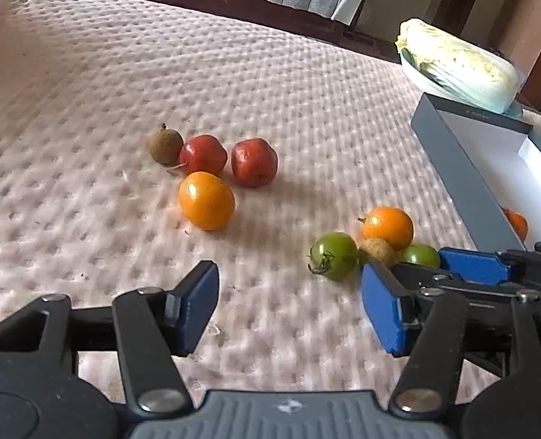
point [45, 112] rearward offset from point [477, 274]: 6.6 cm
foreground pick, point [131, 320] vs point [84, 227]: Point [131, 320]
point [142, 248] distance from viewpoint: 24.5 cm
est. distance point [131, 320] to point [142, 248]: 16.0 cm
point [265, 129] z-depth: 38.1 cm
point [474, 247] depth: 32.9 cm
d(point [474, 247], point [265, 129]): 20.7 cm
